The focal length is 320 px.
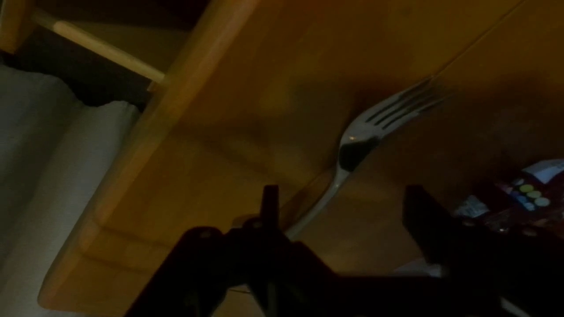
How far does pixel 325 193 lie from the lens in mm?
185

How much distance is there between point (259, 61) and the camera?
125 mm

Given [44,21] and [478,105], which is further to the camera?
[44,21]

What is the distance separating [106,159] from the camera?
855mm

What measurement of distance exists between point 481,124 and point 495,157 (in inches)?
1.39

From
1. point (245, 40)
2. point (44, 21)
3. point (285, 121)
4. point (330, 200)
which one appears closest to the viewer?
point (245, 40)

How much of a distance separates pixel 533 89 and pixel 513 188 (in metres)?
0.059

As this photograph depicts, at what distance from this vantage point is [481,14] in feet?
0.410

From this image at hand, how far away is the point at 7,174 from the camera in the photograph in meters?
0.696

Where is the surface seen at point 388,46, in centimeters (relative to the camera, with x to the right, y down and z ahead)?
(4.1, -4.5, 12.8)

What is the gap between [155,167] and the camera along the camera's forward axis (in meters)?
0.155

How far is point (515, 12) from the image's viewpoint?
0.416ft

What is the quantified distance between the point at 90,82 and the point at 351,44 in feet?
3.647

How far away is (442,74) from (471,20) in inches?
0.92

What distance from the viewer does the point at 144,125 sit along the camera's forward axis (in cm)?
14.9

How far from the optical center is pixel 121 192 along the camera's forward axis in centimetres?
16.5

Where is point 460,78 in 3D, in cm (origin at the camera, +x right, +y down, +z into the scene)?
(8.0, -3.7, 14.5)

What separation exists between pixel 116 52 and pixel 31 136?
2.385 ft

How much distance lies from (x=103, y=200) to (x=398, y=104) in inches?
6.17

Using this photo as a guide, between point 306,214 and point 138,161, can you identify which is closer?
point 138,161

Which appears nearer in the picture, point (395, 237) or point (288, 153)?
point (288, 153)

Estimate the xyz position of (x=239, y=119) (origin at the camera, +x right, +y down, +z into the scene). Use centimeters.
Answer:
(-2.0, -1.8, 14.2)

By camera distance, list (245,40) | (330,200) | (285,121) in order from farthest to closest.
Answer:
(330,200) > (285,121) > (245,40)
